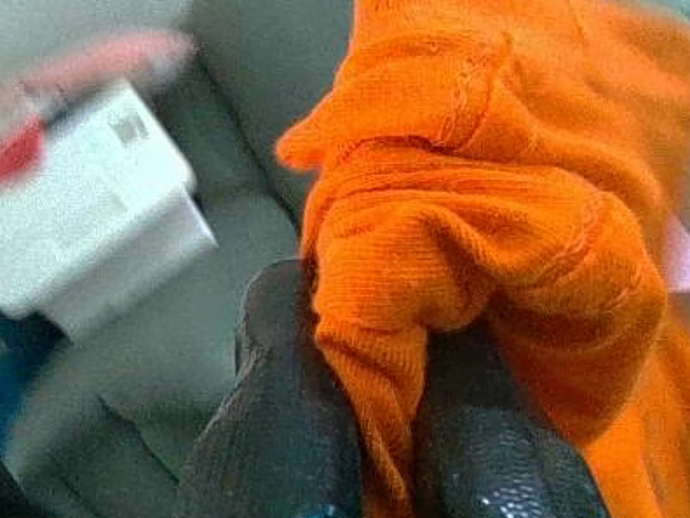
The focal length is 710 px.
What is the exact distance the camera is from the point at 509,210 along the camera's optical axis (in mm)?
69

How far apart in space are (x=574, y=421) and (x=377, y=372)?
0.037 m

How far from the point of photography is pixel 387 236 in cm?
6.7

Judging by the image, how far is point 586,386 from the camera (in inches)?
3.35

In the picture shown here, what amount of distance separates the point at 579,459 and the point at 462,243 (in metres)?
0.022

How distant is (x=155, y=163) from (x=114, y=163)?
62 mm

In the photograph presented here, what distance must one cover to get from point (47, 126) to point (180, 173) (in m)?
0.215

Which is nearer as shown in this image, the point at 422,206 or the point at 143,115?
the point at 422,206

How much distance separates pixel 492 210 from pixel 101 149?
3.495 ft

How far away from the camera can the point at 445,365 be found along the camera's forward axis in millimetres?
67

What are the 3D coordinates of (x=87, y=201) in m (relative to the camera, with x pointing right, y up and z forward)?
(-0.387, 0.087, 1.040)

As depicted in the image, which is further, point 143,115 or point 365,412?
point 143,115

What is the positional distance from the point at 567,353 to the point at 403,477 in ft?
0.089

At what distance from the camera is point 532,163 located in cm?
7.9

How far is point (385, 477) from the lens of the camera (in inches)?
2.51

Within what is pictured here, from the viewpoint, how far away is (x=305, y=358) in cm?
6.5

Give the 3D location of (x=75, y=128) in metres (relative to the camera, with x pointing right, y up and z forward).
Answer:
(-0.408, 0.198, 1.045)

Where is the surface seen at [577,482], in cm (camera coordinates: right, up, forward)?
(1.9, -1.9, 6.0)

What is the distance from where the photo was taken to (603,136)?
9.4 cm

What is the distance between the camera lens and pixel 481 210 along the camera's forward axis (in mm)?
70
